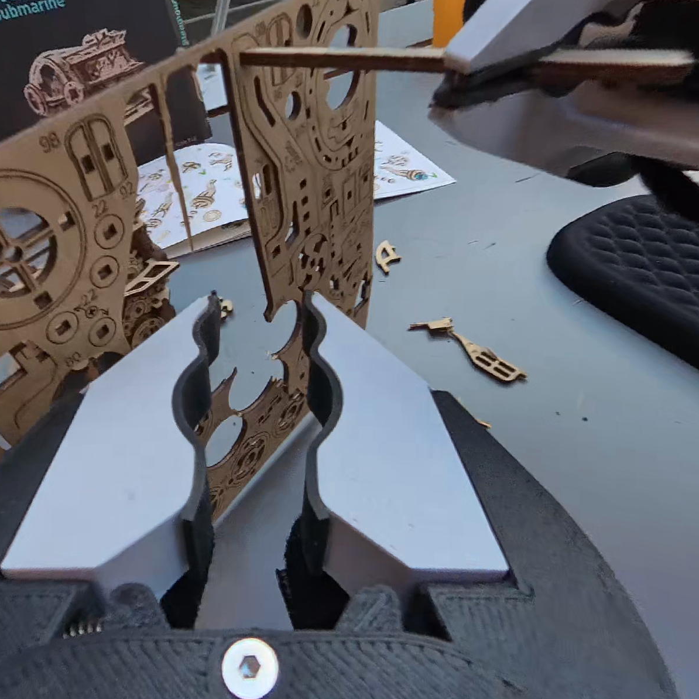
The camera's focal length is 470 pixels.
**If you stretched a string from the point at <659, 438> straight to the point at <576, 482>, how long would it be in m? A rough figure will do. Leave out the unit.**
0.05

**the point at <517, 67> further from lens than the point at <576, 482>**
no

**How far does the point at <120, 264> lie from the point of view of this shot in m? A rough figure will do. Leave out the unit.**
0.10

